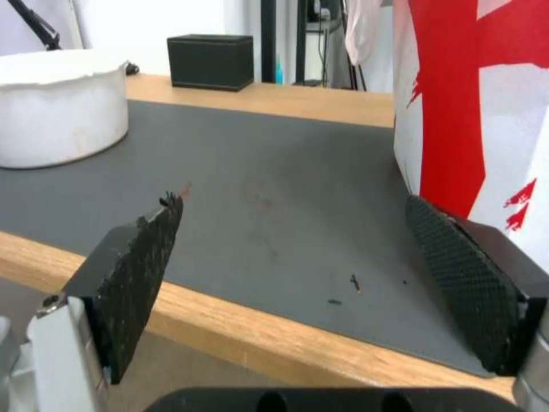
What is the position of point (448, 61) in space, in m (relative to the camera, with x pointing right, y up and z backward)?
(0.110, 0.069, -0.177)

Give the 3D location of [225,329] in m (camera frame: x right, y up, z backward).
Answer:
(-0.039, -0.072, -0.210)

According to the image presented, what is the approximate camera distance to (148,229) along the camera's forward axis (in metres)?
0.096

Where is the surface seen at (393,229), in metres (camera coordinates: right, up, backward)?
(0.123, -0.020, -0.292)

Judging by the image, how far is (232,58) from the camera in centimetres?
69.7

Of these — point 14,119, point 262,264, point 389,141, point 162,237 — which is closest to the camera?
point 162,237

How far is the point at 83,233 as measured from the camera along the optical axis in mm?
293

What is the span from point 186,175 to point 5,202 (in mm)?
218

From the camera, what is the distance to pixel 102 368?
0.245 ft

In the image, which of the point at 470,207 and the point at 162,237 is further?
the point at 470,207

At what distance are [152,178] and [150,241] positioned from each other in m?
0.309

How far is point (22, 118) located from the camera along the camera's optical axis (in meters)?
0.346

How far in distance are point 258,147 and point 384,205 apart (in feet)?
0.696

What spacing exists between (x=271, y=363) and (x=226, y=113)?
0.452 metres

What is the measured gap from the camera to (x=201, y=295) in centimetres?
23.2

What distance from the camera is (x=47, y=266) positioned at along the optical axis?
0.858 feet

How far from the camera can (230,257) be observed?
0.264 m

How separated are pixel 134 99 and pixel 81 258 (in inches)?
18.92

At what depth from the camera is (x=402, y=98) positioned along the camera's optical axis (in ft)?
0.813

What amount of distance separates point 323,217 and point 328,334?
0.121 metres

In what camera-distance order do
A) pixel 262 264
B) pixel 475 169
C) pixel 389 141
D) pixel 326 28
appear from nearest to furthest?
pixel 475 169 → pixel 262 264 → pixel 389 141 → pixel 326 28

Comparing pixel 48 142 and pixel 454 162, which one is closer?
pixel 454 162

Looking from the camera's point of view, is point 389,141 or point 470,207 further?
point 389,141
